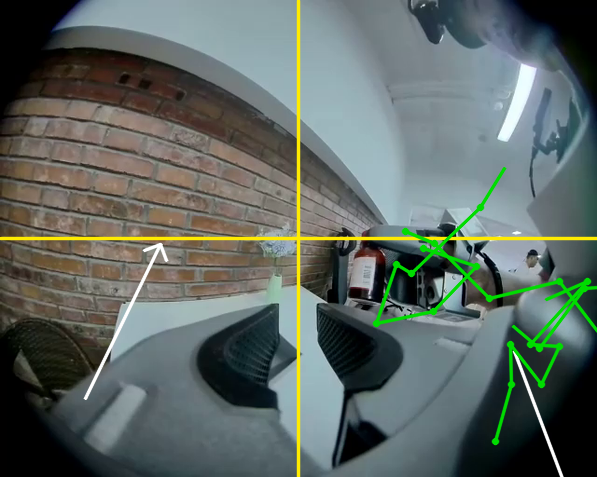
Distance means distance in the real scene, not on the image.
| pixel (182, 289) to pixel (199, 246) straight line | 0.162 meters |
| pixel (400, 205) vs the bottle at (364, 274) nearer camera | the bottle at (364, 274) |
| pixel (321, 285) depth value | 1.033 meters |
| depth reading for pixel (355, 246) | 0.851 meters |
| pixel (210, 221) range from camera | 0.406 meters |
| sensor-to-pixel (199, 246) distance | 0.399 meters |
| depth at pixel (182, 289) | 0.378 meters |
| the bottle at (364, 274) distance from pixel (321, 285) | 0.929 meters |
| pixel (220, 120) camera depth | 0.333 meters |
